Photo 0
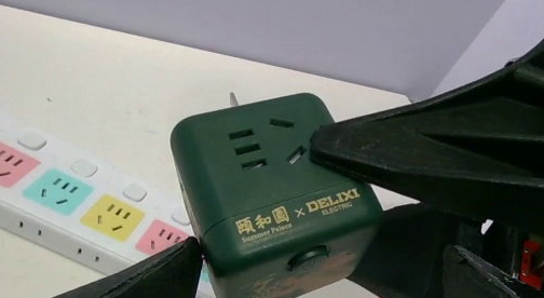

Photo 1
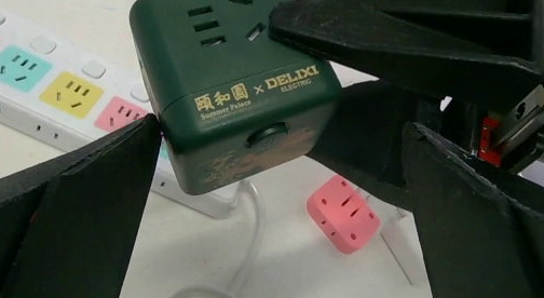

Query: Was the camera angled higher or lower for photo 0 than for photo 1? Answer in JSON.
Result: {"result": "higher"}
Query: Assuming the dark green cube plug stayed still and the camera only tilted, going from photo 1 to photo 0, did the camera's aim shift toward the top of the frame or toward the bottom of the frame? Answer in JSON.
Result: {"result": "toward the top of the frame"}
